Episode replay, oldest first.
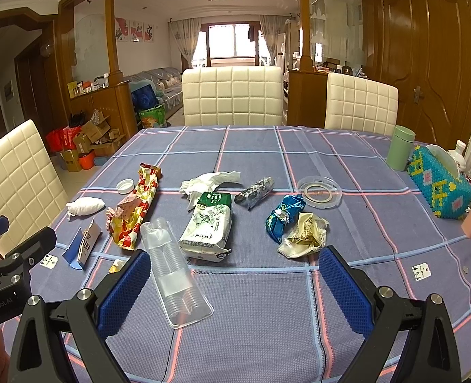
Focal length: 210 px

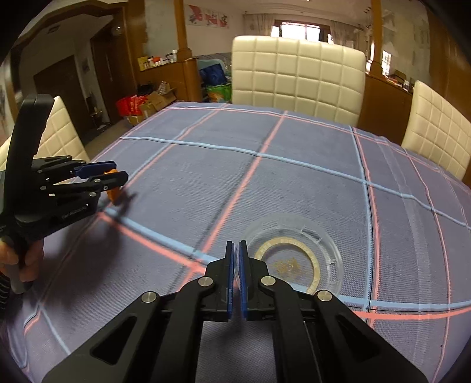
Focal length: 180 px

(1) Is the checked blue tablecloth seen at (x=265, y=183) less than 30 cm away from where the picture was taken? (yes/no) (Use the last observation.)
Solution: Yes
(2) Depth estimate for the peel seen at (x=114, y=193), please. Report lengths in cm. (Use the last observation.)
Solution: 19.2
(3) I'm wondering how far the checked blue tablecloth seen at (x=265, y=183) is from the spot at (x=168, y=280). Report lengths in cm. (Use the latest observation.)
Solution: 14.4
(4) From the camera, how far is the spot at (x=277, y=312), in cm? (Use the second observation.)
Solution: 5.9
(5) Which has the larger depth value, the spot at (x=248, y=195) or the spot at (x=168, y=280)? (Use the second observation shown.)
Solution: spot at (x=248, y=195)
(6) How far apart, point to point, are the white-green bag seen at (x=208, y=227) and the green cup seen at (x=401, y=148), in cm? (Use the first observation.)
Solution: 52.2
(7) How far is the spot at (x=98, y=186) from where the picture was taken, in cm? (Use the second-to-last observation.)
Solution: 42.2
